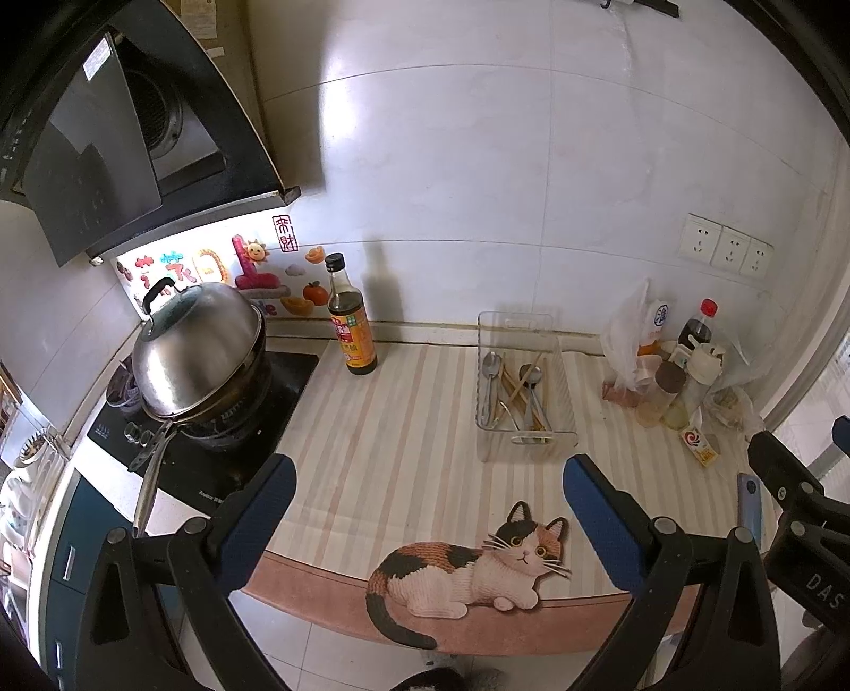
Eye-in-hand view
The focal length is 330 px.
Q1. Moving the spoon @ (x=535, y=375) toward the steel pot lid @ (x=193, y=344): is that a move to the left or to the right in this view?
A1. Left

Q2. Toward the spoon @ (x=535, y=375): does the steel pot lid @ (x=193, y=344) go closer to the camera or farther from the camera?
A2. Farther

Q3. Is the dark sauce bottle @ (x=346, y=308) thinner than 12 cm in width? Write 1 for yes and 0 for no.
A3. 1

